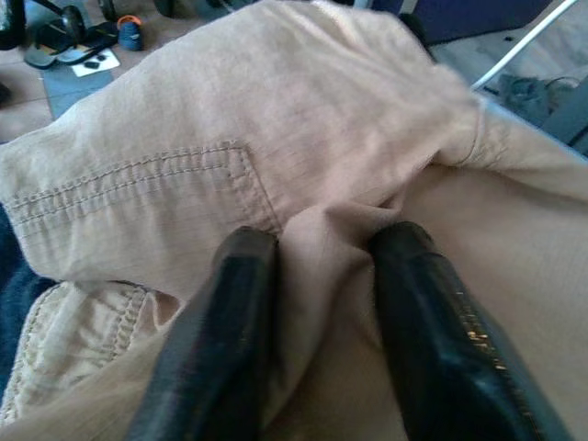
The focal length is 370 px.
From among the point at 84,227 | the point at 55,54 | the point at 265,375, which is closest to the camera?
the point at 265,375

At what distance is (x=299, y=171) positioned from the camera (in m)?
0.102

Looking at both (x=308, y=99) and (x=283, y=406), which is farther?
(x=308, y=99)

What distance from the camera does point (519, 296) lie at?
3.89 inches

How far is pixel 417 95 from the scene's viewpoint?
0.117 meters

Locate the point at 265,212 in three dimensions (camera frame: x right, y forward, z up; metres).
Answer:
(-0.007, 0.099, 0.001)

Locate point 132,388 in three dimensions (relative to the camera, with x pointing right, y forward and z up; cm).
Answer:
(-3.0, 7.0, -3.3)

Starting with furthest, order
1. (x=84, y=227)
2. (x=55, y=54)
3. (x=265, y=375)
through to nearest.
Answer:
1. (x=55, y=54)
2. (x=84, y=227)
3. (x=265, y=375)

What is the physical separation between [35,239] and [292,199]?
0.225 ft

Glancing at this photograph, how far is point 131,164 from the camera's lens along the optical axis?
0.100 metres

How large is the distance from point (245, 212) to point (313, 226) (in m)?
0.023

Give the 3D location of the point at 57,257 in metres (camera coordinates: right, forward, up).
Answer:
(-0.062, 0.098, -0.011)

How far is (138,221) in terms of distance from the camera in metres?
0.096

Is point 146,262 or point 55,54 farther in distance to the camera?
point 55,54

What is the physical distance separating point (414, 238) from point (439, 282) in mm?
16

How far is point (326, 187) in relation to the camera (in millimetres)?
99

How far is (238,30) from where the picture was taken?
13.3 centimetres

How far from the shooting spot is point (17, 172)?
0.339 feet

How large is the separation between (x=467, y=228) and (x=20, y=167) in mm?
128

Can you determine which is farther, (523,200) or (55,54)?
(55,54)

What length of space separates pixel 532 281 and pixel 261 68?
10.1 cm

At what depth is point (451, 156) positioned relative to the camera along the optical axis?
103 millimetres
